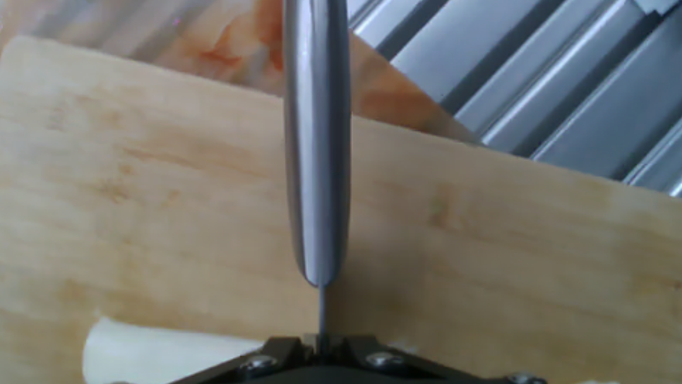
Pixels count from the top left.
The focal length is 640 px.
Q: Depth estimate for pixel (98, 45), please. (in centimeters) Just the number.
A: 29.4
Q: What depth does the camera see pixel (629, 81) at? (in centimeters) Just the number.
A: 29.9
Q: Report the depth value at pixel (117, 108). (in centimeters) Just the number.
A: 27.6
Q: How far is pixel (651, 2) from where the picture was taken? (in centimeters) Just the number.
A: 29.5
